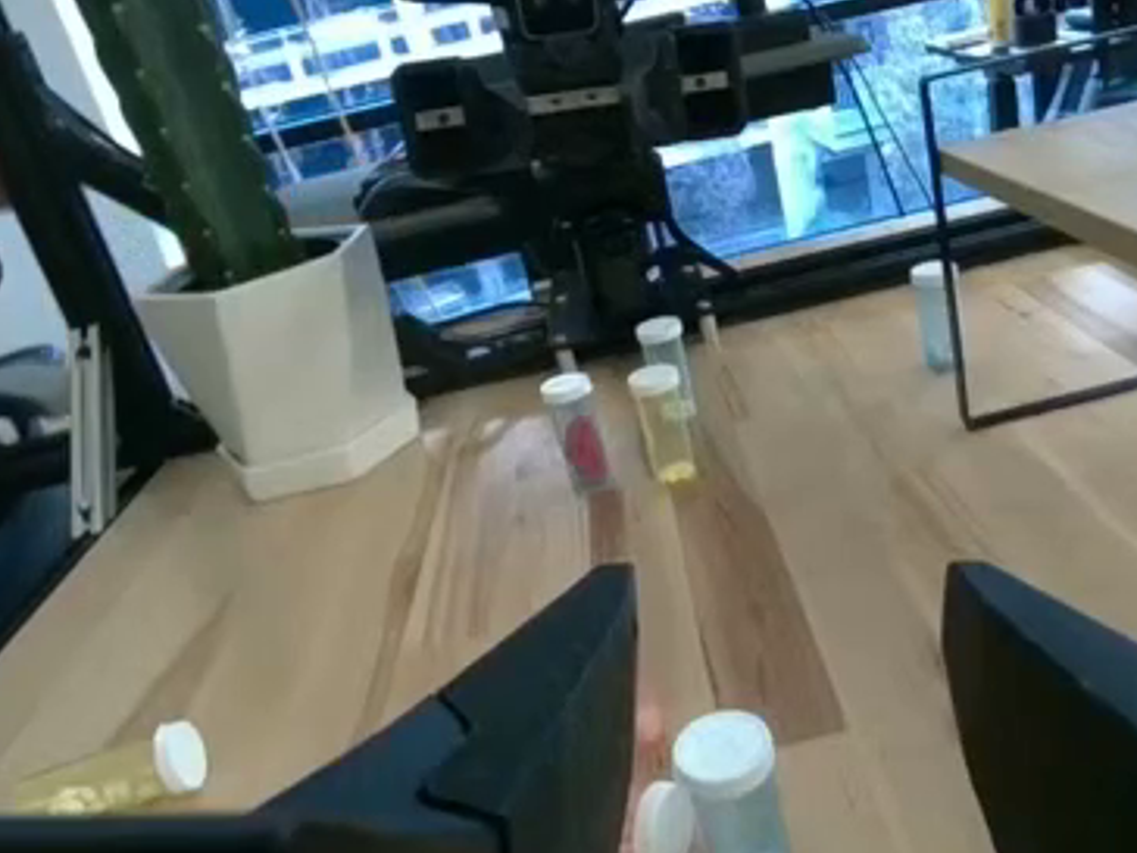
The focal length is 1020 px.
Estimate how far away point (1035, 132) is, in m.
0.47
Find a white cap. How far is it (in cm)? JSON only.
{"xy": [723, 754], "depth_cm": 26.1}
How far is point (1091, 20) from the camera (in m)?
2.38
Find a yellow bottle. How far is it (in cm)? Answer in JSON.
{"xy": [123, 776], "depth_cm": 39.6}
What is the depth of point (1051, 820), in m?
0.08
